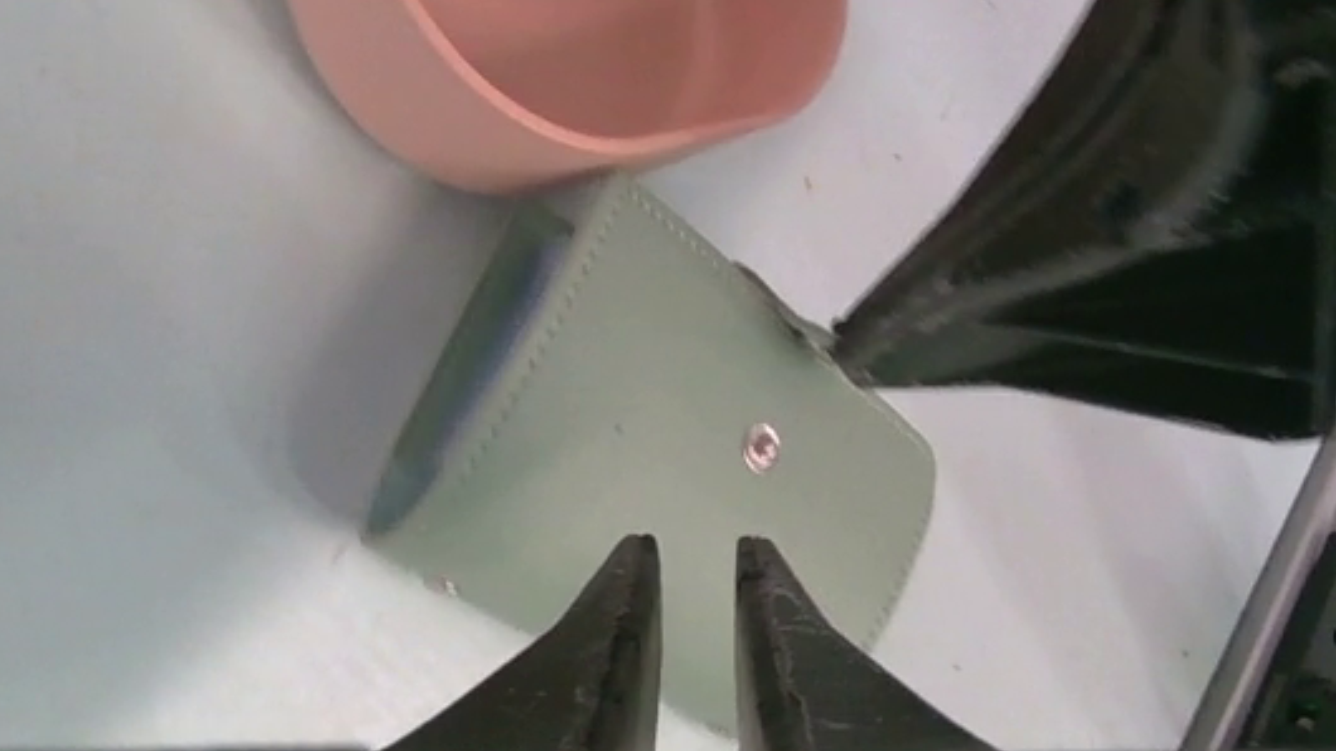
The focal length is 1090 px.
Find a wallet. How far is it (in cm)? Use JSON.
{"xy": [636, 407], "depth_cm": 19.1}
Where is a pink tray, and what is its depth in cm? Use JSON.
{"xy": [548, 46], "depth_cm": 21.6}
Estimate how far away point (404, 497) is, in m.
0.181
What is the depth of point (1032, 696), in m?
0.302
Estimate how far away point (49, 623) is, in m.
0.157
